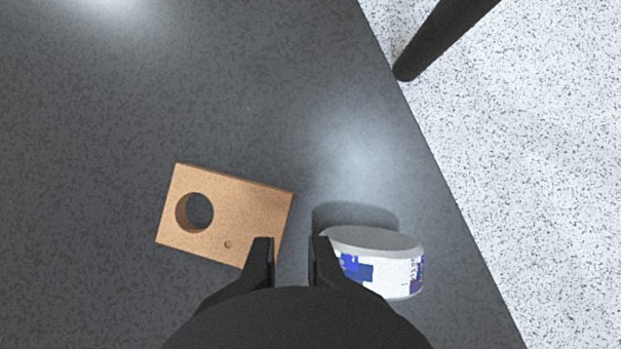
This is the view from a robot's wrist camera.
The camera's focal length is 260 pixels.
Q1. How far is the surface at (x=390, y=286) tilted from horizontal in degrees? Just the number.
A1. 11

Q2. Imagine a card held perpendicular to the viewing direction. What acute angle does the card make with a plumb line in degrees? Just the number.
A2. 87

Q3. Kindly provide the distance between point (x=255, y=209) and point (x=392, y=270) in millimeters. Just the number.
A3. 132

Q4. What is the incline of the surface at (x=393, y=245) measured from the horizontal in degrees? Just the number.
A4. 90

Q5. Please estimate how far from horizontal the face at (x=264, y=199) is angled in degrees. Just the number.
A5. 0

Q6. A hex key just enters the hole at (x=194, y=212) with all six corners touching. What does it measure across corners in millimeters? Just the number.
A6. 41

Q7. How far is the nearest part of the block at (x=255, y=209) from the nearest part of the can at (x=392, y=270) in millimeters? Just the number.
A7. 36

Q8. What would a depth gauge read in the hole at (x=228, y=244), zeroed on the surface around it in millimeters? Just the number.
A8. 4

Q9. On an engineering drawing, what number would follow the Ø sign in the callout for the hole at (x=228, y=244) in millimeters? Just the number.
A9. 8

